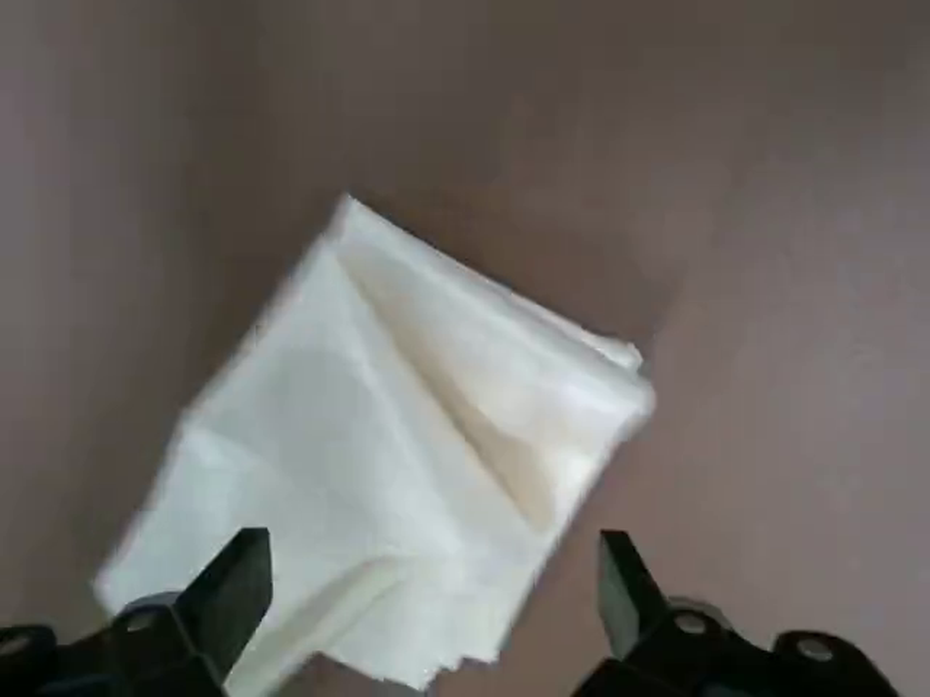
the cloth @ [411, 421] left or right of hand: Left
the cloth distance from lens: 305 millimetres
